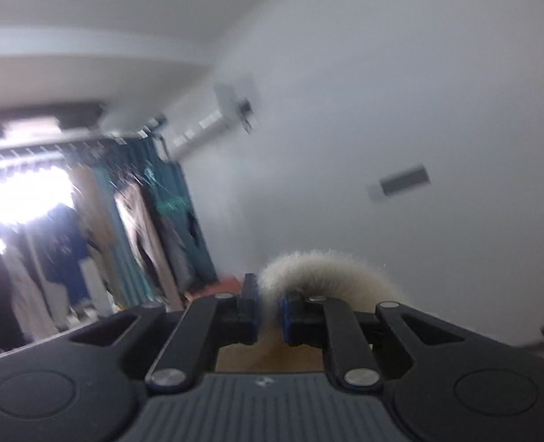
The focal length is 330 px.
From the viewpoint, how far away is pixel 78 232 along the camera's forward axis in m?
1.497

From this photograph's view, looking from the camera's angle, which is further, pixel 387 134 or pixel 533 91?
pixel 387 134

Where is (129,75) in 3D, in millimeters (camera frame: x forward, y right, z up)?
(1843, -919, 929)

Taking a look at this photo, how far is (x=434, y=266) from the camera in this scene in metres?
1.570

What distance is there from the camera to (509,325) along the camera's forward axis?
1.334m

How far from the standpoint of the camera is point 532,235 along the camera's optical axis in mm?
1213

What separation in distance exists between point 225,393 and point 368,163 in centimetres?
175.8

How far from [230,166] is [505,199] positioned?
5.811 ft

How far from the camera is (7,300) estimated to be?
4.262 ft

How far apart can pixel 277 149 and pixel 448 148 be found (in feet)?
3.420

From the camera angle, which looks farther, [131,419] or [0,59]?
[0,59]

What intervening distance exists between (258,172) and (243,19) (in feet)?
3.596

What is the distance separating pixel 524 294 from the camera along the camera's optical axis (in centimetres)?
127.2

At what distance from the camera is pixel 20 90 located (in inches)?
55.34

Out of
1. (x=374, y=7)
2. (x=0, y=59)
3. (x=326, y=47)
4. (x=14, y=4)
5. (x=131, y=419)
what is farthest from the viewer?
(x=326, y=47)

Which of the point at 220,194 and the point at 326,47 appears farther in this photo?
the point at 220,194

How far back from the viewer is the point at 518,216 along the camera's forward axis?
1.248 m

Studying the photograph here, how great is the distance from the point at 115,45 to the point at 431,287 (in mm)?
2251

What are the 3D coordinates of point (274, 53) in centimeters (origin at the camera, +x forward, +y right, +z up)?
(190.6, 1.6, 105.6)

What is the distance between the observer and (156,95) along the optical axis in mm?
2244

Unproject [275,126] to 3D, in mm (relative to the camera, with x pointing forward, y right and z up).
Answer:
(2019, 22, 590)

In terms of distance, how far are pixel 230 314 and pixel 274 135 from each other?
79.70 inches

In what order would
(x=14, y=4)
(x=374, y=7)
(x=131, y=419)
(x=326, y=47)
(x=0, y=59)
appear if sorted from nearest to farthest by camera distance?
(x=131, y=419), (x=14, y=4), (x=0, y=59), (x=374, y=7), (x=326, y=47)
